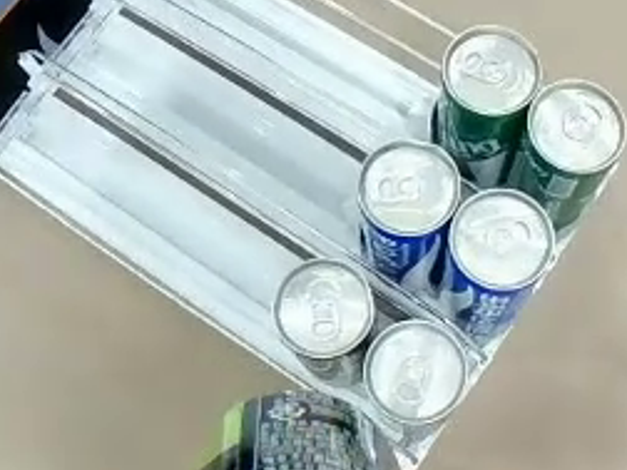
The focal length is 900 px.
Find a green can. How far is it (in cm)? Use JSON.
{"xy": [488, 65], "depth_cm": 44.6}
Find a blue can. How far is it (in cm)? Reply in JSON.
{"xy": [501, 239], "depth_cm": 42.9}
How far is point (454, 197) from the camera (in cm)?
43.4
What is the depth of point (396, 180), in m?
0.44
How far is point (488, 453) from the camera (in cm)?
55.3
